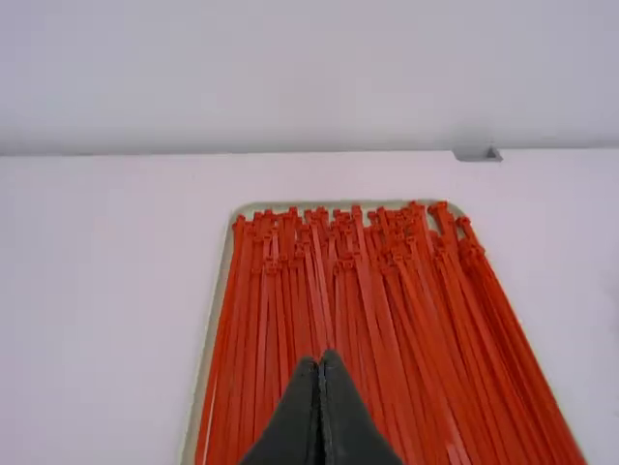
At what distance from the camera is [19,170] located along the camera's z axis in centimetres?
49.4

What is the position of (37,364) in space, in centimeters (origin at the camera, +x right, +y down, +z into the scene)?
(-22.3, 10.2, 29.7)

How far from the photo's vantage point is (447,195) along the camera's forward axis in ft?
1.527

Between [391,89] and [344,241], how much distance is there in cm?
24.6

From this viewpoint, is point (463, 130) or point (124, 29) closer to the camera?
point (124, 29)

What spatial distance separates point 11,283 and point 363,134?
45.0 centimetres

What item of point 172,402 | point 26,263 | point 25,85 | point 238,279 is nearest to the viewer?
point 172,402

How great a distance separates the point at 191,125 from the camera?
52.8 centimetres

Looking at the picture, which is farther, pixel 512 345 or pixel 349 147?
pixel 349 147

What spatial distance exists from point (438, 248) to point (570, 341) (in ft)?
0.443

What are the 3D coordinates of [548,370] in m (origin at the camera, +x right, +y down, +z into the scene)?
(0.185, 0.107, 0.299)

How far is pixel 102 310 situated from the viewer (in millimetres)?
335

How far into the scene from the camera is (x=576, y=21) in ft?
1.515

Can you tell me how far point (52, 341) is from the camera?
312 mm

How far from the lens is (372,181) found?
0.485 metres

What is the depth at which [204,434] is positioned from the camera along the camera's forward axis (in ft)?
0.838

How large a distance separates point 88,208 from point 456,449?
442 mm
